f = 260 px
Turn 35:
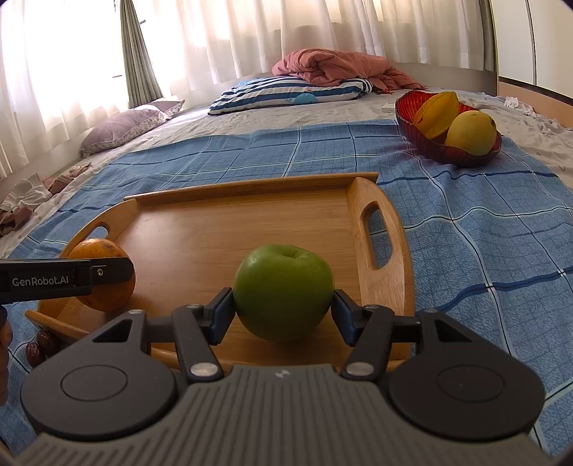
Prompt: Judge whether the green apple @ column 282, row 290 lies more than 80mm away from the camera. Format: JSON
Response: {"answer": true}

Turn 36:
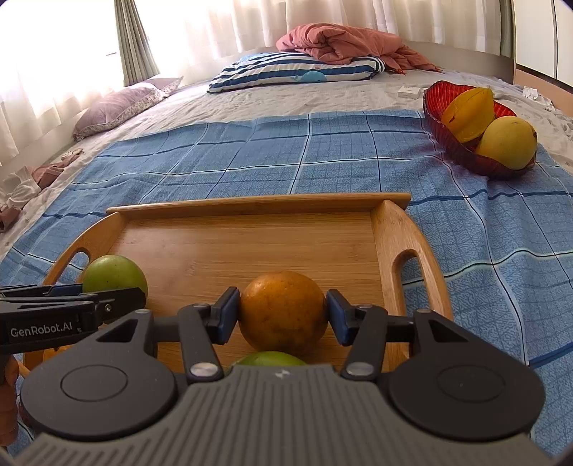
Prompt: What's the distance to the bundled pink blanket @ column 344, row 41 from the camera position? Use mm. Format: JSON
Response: {"answer_mm": 786}

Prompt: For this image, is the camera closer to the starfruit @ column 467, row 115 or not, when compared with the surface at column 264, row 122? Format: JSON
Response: {"answer": true}

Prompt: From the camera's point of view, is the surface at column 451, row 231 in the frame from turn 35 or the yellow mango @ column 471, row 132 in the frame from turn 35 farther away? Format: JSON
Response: {"answer": "yellow mango @ column 471, row 132 in the frame from turn 35"}

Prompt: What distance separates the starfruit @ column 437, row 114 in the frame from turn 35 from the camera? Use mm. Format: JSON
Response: {"answer_mm": 380}

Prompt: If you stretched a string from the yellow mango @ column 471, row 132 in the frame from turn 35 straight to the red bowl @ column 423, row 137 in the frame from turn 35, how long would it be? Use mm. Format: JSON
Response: {"answer_mm": 83}

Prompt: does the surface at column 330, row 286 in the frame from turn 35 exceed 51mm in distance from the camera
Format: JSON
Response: {"answer": true}

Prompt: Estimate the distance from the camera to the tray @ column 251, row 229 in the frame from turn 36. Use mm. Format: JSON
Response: {"answer_mm": 259}

